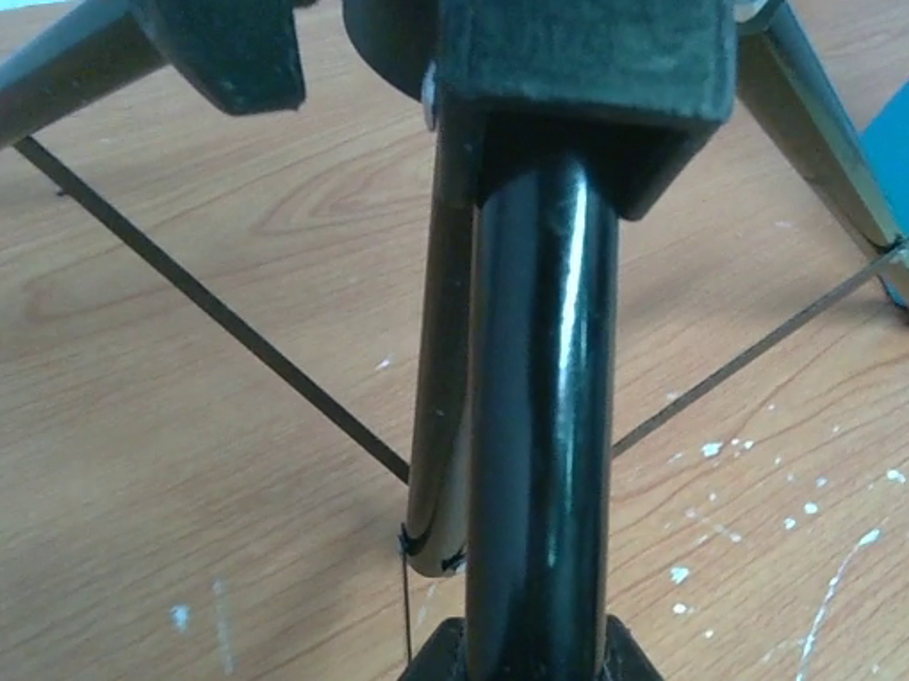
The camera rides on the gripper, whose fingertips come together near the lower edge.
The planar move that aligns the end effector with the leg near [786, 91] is 7 cm right and 7 cm up.
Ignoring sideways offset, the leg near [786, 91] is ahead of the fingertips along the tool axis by 15 cm.
